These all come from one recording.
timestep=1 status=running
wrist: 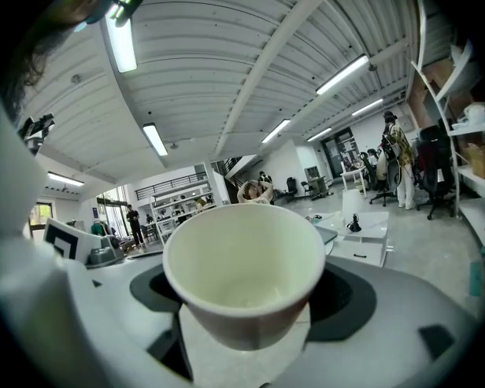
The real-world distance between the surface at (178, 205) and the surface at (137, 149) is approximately 2.01 m.
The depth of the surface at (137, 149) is 2.29 m.
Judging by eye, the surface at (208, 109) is 2.13 m from the camera.
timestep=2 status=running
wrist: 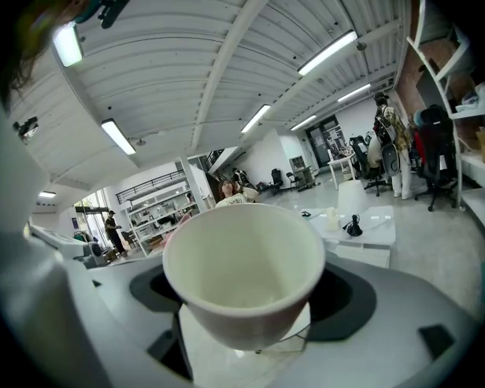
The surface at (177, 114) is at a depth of 2.10 m.
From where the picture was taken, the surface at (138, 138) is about 2.13 m away.
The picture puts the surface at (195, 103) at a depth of 2.03 m.
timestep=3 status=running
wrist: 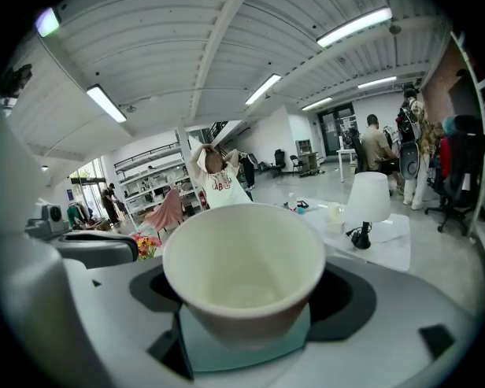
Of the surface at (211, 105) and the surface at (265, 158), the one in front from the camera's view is the surface at (211, 105).
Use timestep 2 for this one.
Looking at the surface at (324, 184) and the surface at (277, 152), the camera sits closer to the surface at (324, 184).
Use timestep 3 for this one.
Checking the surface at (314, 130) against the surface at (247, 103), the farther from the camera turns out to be the surface at (314, 130).
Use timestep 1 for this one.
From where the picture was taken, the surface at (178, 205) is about 3.55 m away.
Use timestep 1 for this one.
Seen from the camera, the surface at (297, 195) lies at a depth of 5.39 m.
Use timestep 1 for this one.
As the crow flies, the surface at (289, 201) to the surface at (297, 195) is 0.48 m.
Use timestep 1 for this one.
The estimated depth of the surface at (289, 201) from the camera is 5.56 m.
